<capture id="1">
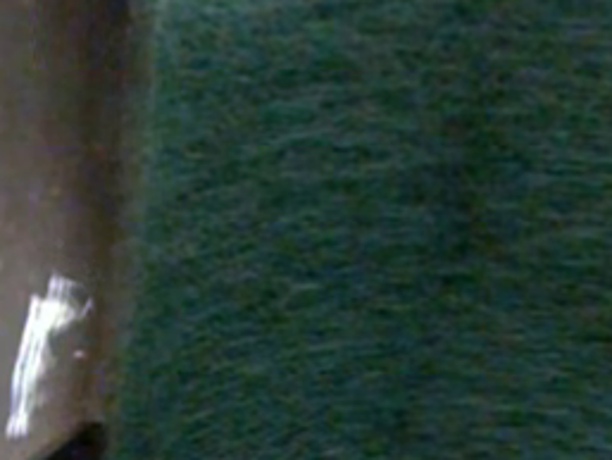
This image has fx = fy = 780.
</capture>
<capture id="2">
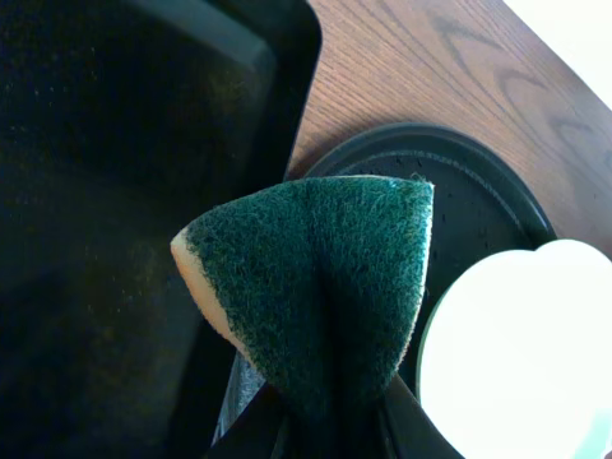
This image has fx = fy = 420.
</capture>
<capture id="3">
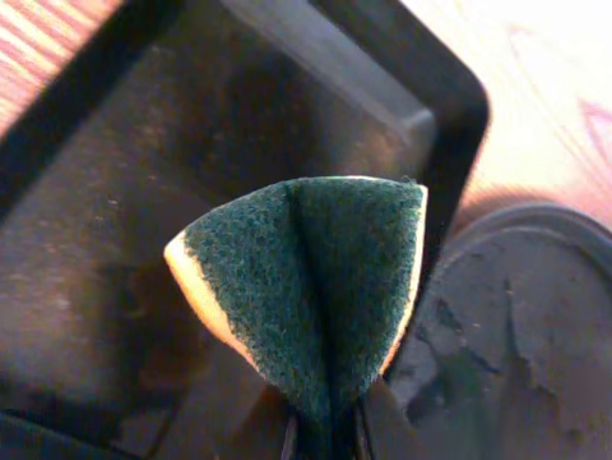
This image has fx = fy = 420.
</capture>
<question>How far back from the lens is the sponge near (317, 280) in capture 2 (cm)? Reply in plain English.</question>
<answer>Looks like 7.9 cm.</answer>
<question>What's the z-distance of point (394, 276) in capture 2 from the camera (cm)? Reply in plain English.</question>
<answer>I'd estimate 7.5 cm.</answer>
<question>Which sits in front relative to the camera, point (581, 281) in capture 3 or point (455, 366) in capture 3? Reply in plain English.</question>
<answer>Should be point (455, 366) in capture 3.</answer>
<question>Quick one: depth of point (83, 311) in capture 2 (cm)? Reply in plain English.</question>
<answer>Roughly 19.1 cm from the viewpoint.</answer>
